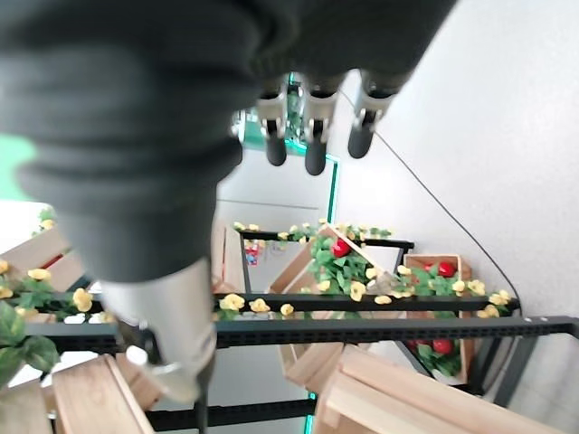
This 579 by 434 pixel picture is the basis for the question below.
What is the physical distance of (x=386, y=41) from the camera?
82 millimetres

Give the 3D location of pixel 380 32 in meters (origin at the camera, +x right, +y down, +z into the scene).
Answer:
(0.029, -0.055, 0.079)

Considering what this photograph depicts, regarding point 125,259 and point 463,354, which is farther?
point 463,354

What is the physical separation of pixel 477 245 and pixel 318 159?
98.5 cm

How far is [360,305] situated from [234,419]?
453mm

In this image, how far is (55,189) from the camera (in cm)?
6.2

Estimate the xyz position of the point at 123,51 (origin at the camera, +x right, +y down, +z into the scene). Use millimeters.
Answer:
(-26, -30, 48)

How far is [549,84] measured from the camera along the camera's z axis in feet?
2.519

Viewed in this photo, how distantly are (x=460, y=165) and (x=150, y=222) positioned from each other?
47.40 inches

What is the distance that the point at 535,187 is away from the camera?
793 mm

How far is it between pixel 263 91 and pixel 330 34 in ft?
0.155

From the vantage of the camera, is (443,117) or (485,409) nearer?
(485,409)

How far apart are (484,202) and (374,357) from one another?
28.49 inches

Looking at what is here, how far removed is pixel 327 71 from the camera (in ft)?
0.308

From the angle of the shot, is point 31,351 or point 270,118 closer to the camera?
point 270,118

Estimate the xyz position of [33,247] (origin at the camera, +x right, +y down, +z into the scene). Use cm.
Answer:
(-53.5, 3.6, 63.1)

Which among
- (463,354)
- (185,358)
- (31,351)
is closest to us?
(185,358)

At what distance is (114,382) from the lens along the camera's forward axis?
1.261ft

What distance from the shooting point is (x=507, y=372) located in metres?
0.698

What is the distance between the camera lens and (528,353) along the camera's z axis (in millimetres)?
669

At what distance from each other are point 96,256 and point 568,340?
1023 millimetres

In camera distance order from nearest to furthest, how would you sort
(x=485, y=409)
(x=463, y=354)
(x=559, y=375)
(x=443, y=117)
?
(x=485, y=409)
(x=559, y=375)
(x=463, y=354)
(x=443, y=117)

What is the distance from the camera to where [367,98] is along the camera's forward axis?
0.138m
